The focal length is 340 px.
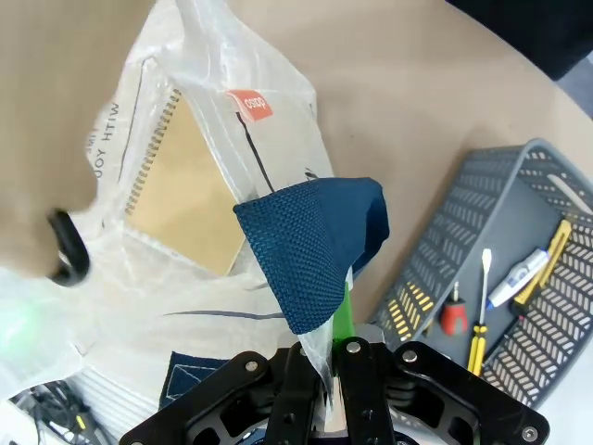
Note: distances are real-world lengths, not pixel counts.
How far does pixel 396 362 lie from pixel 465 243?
215 millimetres

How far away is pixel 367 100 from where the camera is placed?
342 millimetres

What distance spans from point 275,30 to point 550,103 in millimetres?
358

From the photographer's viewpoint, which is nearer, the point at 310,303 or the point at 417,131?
the point at 310,303

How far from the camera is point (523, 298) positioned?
375 mm

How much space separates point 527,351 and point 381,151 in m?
0.319

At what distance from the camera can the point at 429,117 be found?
0.343 m

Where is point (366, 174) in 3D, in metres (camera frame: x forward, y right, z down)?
(0.360, 0.075, -0.059)

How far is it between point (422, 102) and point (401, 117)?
0.100 feet

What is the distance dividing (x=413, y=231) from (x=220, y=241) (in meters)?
0.221

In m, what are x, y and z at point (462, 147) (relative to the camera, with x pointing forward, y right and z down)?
(0.349, 0.191, -0.094)

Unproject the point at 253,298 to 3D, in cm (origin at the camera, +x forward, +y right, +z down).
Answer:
(39.8, -5.3, 8.4)

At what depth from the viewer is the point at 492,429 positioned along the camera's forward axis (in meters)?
0.064

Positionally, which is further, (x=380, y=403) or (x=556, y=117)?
(x=556, y=117)

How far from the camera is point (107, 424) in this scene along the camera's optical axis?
678 millimetres

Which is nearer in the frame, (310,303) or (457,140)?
(310,303)

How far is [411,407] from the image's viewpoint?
9.4 centimetres

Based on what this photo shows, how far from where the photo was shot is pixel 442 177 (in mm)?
358

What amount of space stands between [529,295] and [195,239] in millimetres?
438

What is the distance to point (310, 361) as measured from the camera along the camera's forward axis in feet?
0.319

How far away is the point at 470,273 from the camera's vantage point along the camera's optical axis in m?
0.382
